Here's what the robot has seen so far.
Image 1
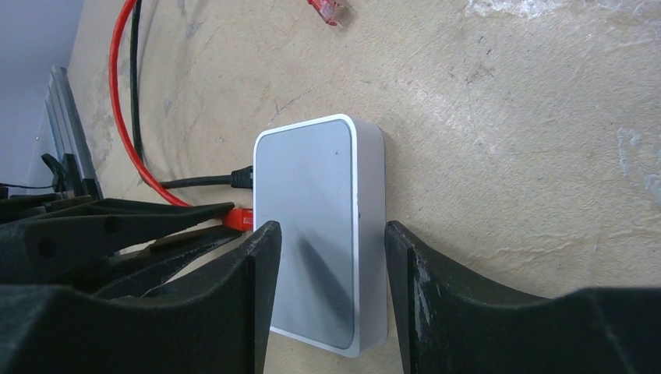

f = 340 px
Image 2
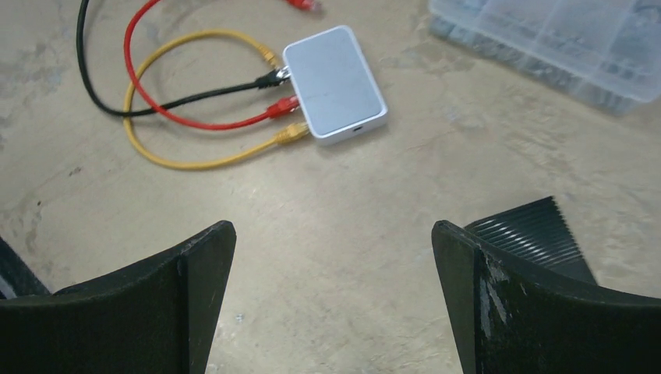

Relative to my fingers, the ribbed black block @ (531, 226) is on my right.
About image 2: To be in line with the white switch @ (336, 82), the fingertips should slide 2 mm to the right.
